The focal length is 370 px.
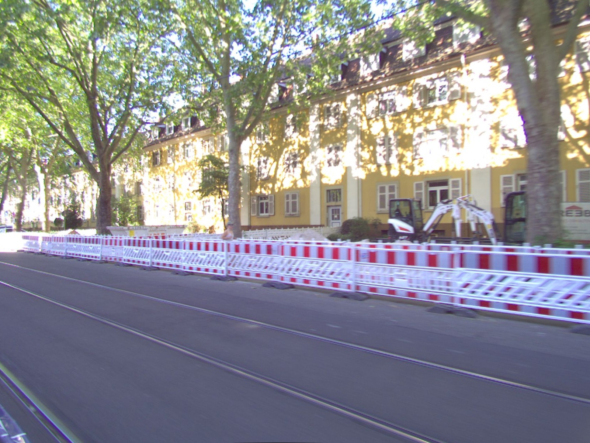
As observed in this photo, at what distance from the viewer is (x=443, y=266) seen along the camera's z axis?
6.67 m

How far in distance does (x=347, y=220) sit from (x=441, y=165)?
6664 millimetres

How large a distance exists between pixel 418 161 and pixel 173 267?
15.8 m

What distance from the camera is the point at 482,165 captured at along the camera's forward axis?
19.7 meters

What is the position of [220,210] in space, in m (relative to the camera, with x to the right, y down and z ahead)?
(-6.77, -0.97, 33.20)

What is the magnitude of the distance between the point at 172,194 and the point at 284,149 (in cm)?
1606

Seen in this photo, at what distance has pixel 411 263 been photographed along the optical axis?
7.01m

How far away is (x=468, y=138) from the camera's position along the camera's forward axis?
20.2 m

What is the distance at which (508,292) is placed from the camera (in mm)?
7334

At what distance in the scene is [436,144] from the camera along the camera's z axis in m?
21.8

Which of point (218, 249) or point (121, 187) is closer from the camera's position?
point (218, 249)

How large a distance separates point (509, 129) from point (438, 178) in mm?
4058

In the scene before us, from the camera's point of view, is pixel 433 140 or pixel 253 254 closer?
pixel 253 254

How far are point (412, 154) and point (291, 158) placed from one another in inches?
370

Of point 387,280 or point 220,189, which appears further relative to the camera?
point 220,189

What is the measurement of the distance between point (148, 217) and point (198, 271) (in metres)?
33.0

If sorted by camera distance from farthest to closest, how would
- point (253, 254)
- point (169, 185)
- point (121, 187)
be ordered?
point (121, 187), point (169, 185), point (253, 254)

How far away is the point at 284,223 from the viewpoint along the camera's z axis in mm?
28416

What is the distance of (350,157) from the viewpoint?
80.7 feet

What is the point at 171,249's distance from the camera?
12116 mm

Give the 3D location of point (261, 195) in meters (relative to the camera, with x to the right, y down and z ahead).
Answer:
(-2.74, -2.06, 30.05)

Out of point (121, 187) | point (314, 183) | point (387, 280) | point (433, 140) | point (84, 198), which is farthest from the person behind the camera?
point (84, 198)

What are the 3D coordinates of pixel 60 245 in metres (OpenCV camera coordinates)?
(-12.10, 1.21, 18.49)
